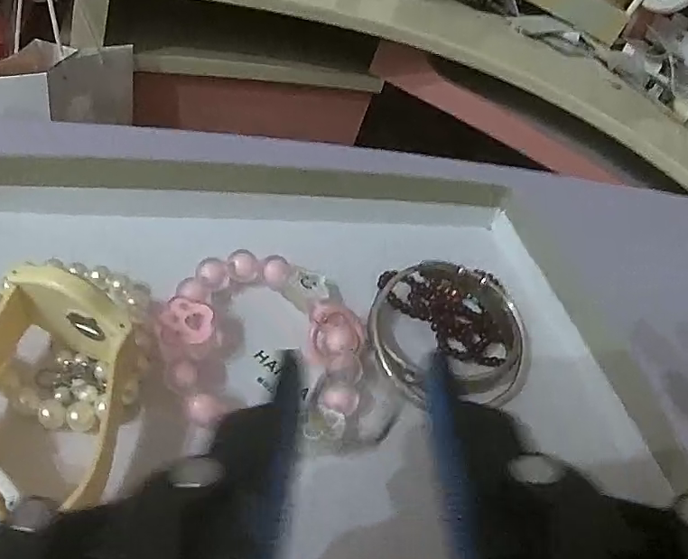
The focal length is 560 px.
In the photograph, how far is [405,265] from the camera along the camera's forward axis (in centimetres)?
26.3

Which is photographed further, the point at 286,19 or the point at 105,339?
the point at 286,19

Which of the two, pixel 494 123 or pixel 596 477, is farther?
pixel 494 123

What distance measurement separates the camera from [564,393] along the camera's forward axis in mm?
238

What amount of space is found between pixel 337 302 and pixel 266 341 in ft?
0.103

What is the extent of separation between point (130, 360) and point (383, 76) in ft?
1.924

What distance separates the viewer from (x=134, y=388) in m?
0.174

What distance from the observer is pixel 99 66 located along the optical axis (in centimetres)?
48.5

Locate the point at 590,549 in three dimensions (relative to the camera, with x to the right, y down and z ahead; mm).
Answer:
(32, 37, 63)

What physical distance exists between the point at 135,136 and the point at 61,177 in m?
0.073

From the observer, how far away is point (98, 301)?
0.504 feet

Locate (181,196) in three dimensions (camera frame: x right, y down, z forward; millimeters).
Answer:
(-72, -36, 235)

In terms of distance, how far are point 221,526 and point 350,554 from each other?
10.5 centimetres

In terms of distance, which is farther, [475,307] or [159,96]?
[159,96]

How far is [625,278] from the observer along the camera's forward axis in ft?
1.060

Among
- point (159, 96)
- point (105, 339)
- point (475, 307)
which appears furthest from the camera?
point (159, 96)

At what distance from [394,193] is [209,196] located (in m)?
0.092

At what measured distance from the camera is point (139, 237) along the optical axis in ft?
0.732

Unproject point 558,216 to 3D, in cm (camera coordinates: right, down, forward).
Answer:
(14.4, -4.1, 35.1)

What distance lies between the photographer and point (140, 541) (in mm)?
66

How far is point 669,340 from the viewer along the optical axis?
29.4cm

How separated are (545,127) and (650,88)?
0.286m

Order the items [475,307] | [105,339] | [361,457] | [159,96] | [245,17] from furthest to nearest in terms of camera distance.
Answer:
[245,17] > [159,96] > [475,307] > [361,457] > [105,339]
